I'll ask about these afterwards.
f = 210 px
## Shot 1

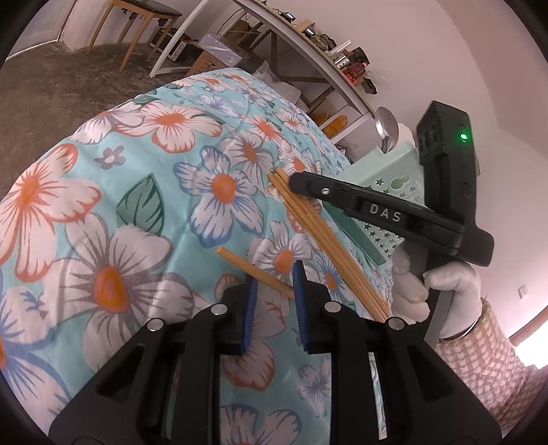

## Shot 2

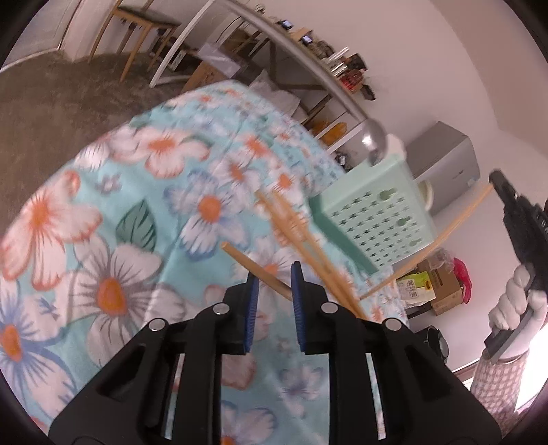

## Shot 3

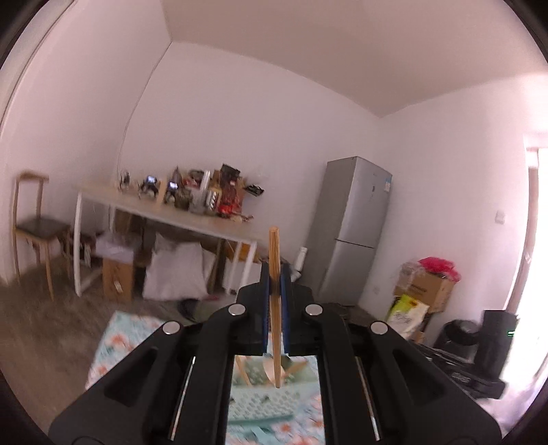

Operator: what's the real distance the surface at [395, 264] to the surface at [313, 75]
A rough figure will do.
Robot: approx. 2607 millimetres
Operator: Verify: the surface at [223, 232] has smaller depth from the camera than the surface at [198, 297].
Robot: yes
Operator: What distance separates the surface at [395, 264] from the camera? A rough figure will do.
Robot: approx. 1973 millimetres
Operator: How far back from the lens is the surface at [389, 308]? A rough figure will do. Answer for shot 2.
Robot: approx. 314 millimetres
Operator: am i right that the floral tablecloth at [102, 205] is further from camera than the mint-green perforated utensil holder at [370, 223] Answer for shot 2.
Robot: no
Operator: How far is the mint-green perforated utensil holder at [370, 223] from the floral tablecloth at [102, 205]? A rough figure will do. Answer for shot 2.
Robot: approx. 289 millimetres
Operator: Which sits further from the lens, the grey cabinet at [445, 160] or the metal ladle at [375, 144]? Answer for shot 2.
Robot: the grey cabinet
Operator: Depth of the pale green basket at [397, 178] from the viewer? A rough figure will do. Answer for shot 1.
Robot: approx. 219 millimetres
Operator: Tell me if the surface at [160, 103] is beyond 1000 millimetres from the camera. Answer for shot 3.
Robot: yes
